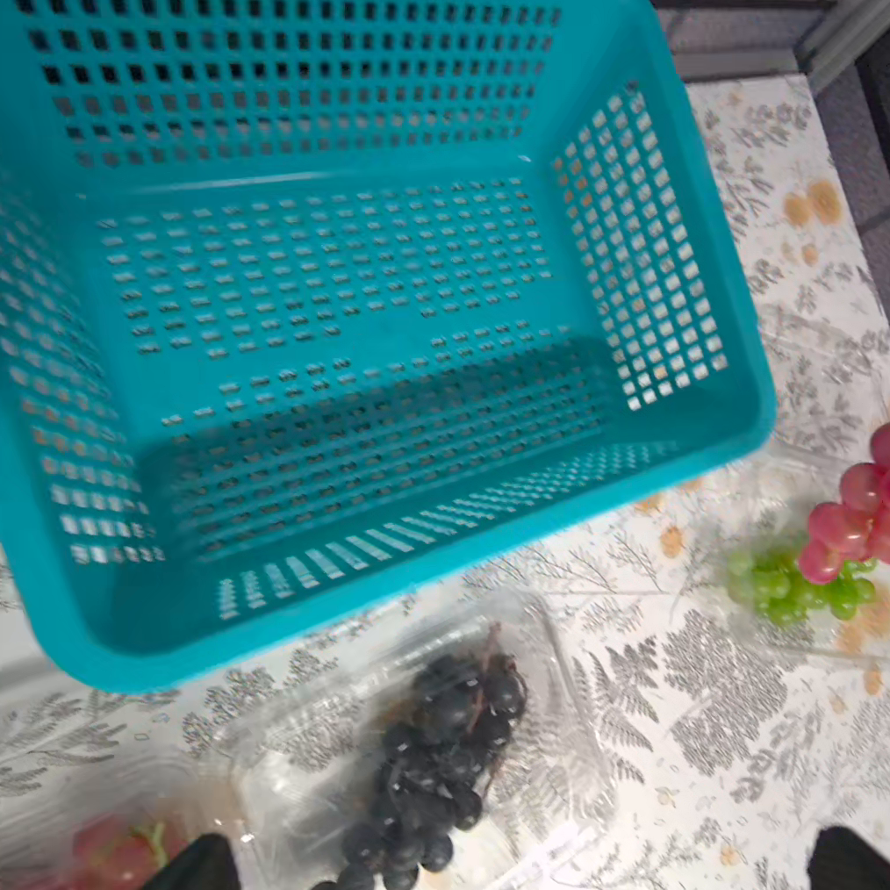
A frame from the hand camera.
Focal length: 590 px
The end effector reaches the teal basket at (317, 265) with its fingertips after moving eleven centimetres left, six centimetres up and thirty-one centimetres forward.
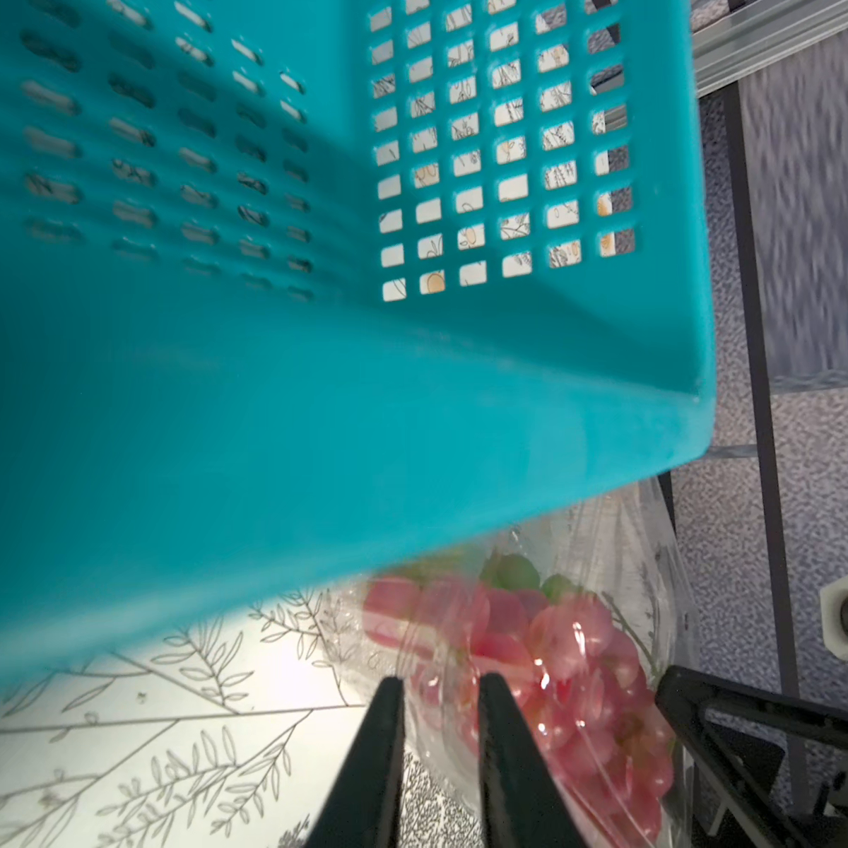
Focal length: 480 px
The end effector reaches the teal basket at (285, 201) with its fingertips after moving five centimetres left, eight centimetres up and nine centimetres forward.
